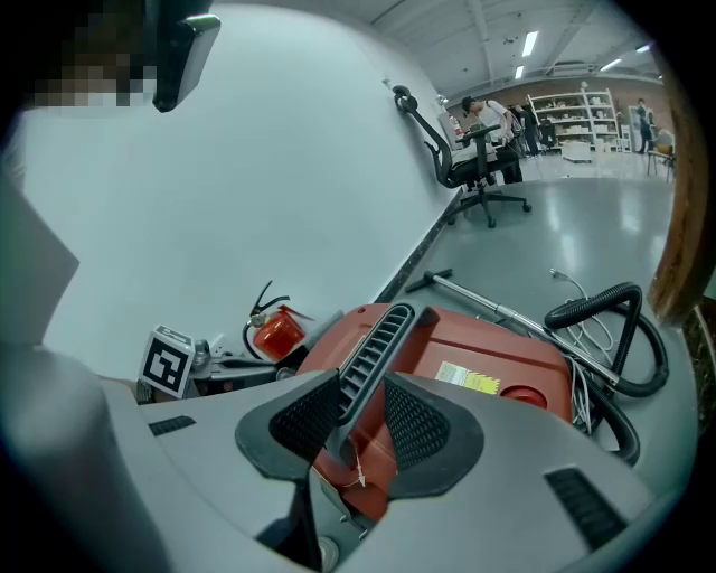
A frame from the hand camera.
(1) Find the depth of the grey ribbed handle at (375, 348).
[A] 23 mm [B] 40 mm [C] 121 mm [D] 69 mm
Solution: C
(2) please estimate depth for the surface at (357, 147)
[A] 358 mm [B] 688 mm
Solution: B
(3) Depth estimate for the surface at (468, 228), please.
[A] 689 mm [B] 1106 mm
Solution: B
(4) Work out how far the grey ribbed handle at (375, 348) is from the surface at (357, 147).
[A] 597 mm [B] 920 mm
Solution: B
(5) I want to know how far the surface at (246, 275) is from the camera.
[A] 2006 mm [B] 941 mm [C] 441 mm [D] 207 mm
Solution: C
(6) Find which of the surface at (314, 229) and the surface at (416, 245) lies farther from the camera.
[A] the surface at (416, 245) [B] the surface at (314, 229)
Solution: A
